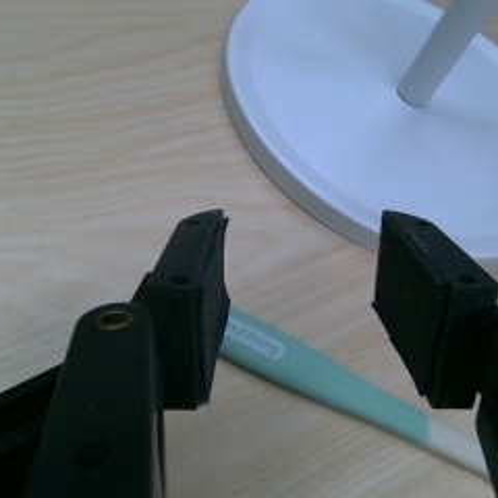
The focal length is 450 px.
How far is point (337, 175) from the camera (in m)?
0.202
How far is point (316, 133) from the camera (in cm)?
21.2
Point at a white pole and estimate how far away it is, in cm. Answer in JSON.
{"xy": [428, 81], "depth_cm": 23.2}
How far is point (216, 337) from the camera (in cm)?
9.4
